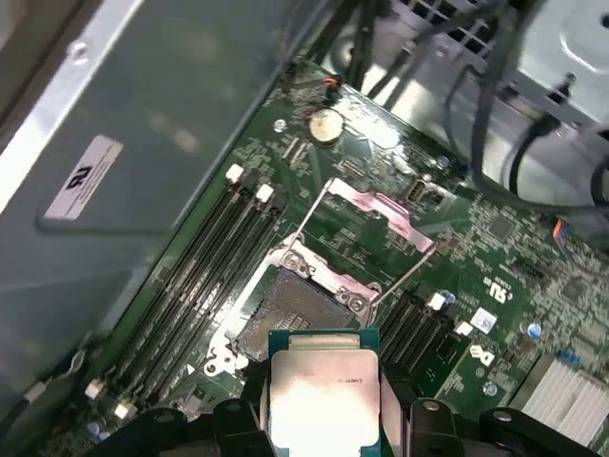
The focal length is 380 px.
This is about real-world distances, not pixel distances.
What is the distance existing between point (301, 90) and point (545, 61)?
0.427 ft

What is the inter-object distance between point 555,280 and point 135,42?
252mm

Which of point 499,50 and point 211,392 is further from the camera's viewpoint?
point 211,392

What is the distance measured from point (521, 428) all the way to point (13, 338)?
0.577ft

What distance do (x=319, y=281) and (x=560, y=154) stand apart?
0.591 ft

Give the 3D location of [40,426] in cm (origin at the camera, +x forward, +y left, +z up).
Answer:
(21.5, 15.3, -11.2)

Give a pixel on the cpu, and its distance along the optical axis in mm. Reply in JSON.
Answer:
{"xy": [324, 388], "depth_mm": 143}

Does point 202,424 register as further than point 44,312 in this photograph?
No

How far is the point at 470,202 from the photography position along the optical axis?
0.758 feet

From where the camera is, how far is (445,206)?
23.1 cm

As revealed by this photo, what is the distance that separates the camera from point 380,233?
9.10 inches

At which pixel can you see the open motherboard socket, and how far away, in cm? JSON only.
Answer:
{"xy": [293, 308], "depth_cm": 22.6}

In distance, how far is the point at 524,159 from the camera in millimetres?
244

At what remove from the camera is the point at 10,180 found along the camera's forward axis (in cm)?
8.2

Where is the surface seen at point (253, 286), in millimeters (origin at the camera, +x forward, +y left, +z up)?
(229, 31, -32)

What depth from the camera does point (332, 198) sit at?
0.759ft

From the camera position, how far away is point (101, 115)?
0.11 metres

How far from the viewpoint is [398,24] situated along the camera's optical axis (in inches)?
9.77

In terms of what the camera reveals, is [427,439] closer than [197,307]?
Yes
